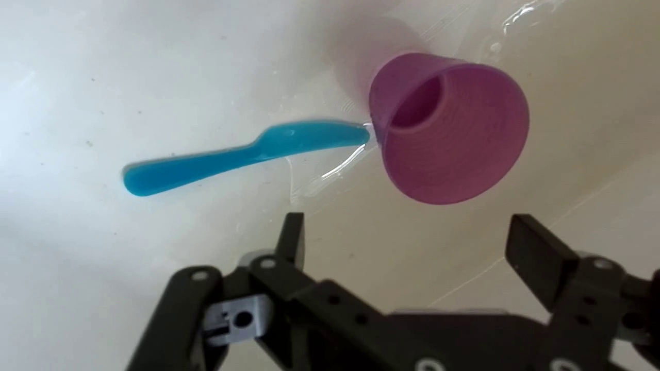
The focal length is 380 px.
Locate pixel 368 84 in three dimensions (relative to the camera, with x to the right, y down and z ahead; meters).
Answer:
(0.025, -0.070, 0.256)

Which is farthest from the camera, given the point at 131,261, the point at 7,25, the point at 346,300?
the point at 131,261

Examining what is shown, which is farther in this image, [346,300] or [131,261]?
[131,261]

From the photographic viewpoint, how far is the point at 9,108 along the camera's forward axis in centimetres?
23.2

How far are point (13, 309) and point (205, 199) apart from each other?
12.7 centimetres

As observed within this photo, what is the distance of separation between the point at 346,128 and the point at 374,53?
53mm

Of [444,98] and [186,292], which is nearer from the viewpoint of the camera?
[186,292]

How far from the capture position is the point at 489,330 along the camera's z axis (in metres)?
0.090

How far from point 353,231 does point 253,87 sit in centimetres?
14.3

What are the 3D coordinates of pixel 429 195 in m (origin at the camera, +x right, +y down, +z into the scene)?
(0.056, 0.005, 0.218)

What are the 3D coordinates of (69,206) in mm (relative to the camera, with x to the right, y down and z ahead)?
(-186, 14, 268)

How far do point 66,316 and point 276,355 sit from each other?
0.671 feet

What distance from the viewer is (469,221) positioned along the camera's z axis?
1.078 ft

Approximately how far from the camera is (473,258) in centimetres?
34.9

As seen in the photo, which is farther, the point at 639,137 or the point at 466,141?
the point at 639,137

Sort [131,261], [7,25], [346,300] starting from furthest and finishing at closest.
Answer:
[131,261], [7,25], [346,300]

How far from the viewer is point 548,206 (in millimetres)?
332

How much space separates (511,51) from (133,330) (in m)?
0.329

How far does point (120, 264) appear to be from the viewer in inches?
11.20

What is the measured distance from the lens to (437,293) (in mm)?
363

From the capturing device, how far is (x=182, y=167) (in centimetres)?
26.5

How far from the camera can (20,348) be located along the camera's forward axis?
0.705 ft

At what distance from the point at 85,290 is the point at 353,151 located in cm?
21.0
